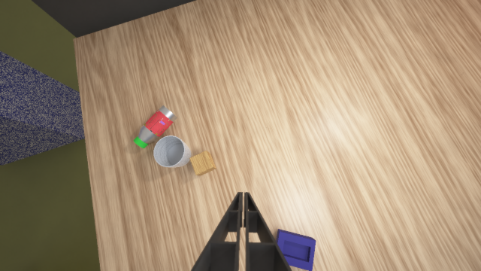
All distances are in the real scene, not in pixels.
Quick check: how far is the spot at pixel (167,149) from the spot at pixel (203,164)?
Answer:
10.5 cm
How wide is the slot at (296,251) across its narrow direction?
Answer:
2.8 cm
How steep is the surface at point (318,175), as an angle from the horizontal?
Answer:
0 degrees
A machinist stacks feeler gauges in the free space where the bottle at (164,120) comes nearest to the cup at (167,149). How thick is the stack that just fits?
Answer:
3.1 cm
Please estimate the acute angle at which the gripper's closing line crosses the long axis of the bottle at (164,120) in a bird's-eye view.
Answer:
51 degrees
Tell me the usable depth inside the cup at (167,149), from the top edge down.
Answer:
5.8 cm
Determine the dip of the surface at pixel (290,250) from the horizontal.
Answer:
1 degree
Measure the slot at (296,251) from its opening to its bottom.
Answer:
1.2 cm
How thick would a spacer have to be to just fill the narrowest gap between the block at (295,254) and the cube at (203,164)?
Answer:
18.6 cm
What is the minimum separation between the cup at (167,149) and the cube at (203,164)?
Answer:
0.6 cm
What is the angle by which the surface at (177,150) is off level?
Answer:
0 degrees
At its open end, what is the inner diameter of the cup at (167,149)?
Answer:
6.4 cm
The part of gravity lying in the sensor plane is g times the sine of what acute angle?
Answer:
14 degrees
